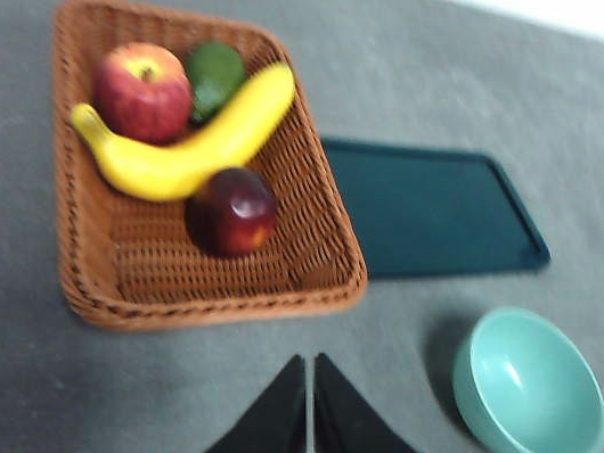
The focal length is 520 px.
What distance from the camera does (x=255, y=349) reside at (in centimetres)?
36.8

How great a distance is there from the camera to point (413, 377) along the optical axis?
1.332 ft

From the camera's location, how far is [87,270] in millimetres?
292

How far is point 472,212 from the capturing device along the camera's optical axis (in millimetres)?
551

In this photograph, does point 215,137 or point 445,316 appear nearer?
point 215,137

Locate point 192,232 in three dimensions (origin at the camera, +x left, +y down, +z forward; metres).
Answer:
(0.082, 0.005, 0.388)

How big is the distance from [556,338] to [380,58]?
40.7 centimetres

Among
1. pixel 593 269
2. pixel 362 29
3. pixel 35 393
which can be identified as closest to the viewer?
pixel 35 393

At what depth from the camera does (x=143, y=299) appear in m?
0.348

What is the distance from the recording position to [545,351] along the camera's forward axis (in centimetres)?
42.2

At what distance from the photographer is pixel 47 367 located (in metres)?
0.311

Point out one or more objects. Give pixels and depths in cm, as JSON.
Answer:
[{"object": "plum", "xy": [236, 208], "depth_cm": 34.9}]

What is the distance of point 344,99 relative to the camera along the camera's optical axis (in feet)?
1.916

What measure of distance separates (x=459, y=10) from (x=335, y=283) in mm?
655

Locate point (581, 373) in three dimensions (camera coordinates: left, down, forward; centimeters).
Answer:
(-22.2, 11.7, 40.5)

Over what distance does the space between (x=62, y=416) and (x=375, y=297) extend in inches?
9.80

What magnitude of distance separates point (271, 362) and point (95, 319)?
0.438ft

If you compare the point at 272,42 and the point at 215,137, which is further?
the point at 272,42
